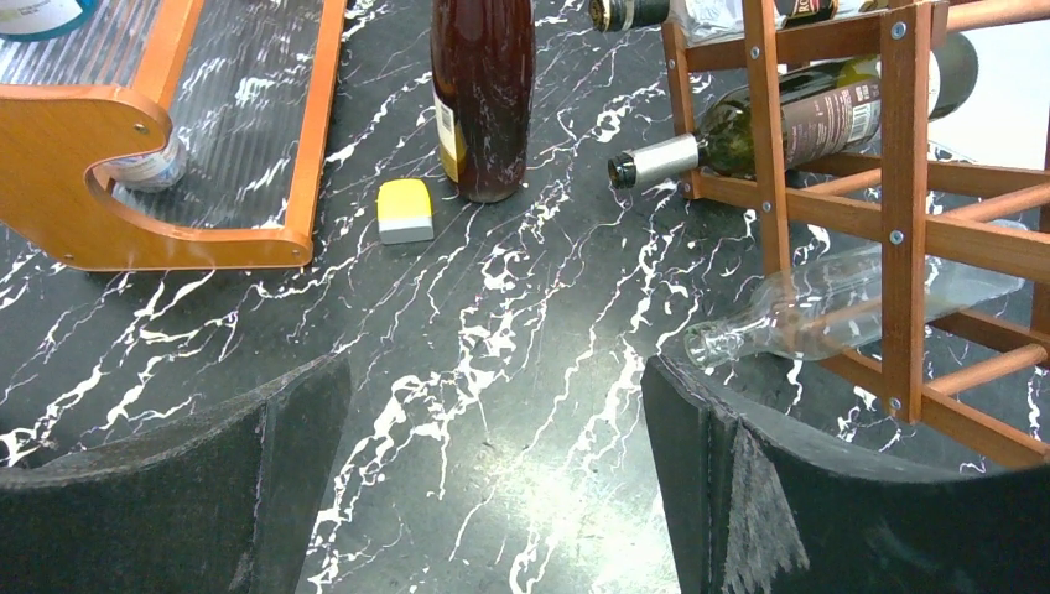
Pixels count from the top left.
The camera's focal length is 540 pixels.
For the wooden wine rack located at (898, 31) versus the small pale block located at (403, 203) in the camera frame, the vertical direction is up.
Which way the wooden wine rack located at (898, 31) moves to reach the small pale block located at (403, 203), left or right in the image: left.
In this photo, the way the small pale block located at (403, 203) must go, left or right, to reach the wine bottle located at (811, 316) is right.
